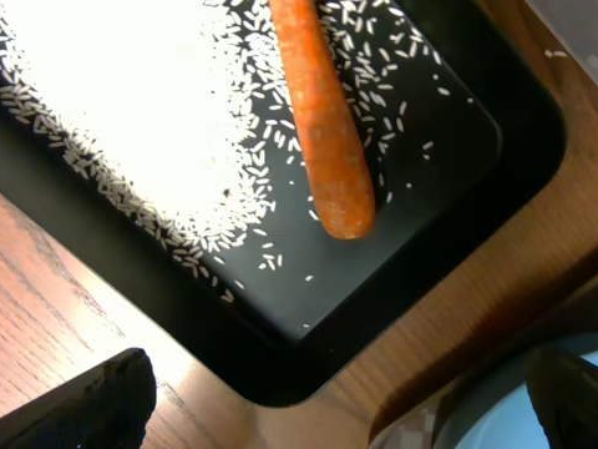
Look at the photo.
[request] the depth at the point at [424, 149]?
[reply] 0.198 meters.
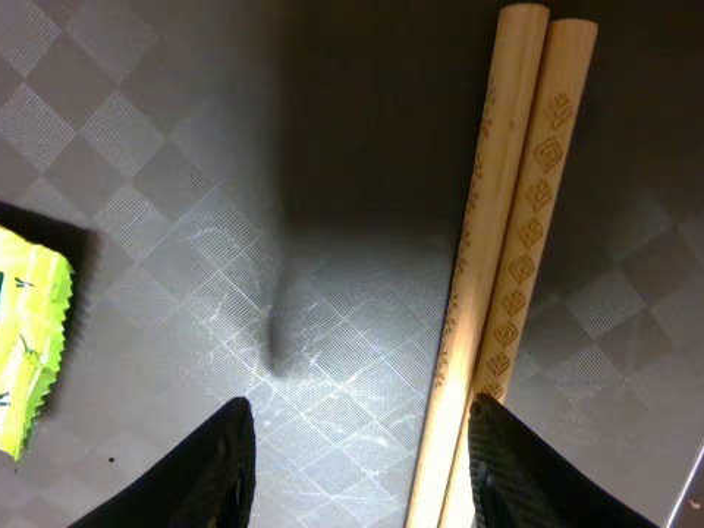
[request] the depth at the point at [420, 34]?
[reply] 0.083 meters.
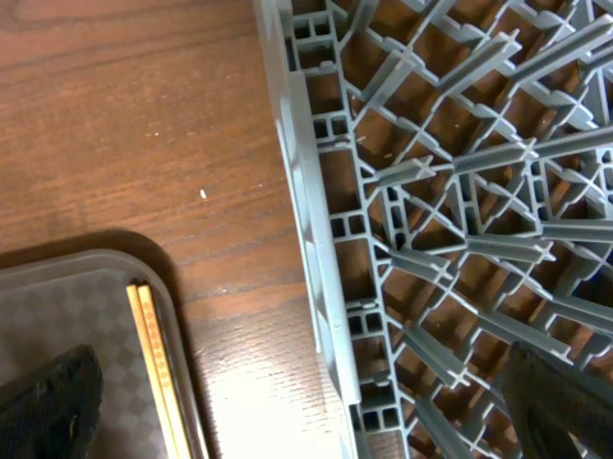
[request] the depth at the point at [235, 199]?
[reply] 0.290 meters.
